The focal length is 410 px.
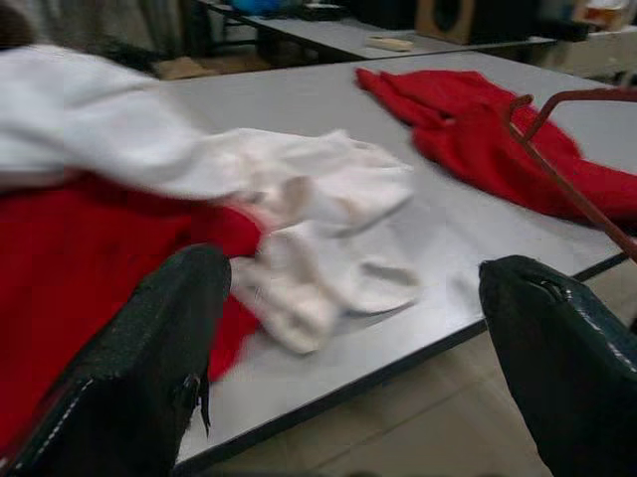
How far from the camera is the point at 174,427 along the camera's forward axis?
7.0cm

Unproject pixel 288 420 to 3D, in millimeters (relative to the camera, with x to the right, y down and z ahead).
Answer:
(-17, 95, 214)

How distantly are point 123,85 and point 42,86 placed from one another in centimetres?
5.2

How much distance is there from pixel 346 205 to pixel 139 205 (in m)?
0.137

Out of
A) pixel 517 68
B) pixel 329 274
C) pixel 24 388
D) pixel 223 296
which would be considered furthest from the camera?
pixel 517 68

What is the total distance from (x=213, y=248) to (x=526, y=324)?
2.72 inches

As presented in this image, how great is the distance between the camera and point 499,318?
8.8 cm

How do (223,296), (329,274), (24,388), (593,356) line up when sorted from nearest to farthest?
(593,356)
(223,296)
(24,388)
(329,274)

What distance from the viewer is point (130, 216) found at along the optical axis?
231mm

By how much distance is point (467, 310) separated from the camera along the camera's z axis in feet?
0.913

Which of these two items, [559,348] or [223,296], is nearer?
[559,348]

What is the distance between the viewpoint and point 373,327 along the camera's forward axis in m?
0.262

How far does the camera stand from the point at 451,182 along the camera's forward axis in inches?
17.11

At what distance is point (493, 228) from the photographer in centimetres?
36.4

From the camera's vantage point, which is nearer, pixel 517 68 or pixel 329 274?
pixel 329 274

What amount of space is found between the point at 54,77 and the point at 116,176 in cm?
7.2

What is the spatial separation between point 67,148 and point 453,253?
0.898 feet

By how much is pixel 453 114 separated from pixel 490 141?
0.301 feet

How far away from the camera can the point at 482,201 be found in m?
0.402

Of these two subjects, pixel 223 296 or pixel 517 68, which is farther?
pixel 517 68

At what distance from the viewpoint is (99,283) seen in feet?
0.674

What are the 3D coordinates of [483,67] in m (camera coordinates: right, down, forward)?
(0.360, -0.386, 0.890)

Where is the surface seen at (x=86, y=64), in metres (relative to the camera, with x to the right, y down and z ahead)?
(-0.141, -0.107, 0.243)
